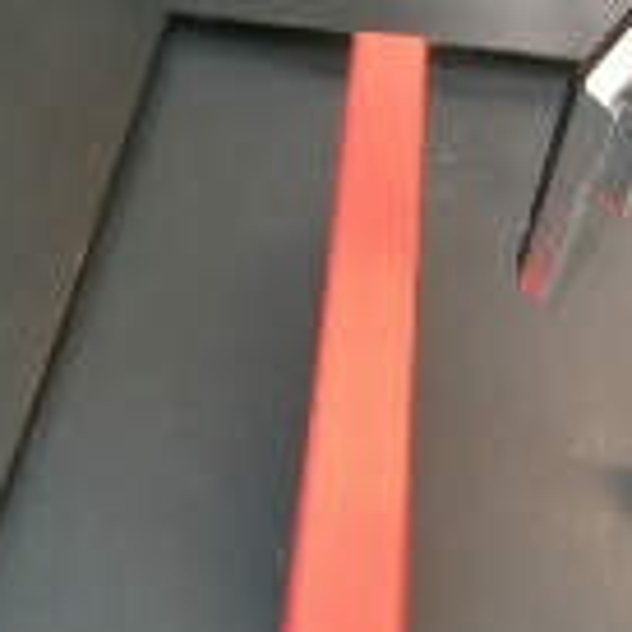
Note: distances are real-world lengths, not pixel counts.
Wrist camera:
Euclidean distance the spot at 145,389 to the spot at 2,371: 0.046 m
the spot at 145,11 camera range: 0.313 m
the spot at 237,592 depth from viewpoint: 0.224 m
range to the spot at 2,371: 0.237 m
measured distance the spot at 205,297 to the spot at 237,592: 0.082 m
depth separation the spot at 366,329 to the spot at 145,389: 0.067 m
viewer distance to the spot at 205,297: 0.269 m
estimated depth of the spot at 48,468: 0.242 m
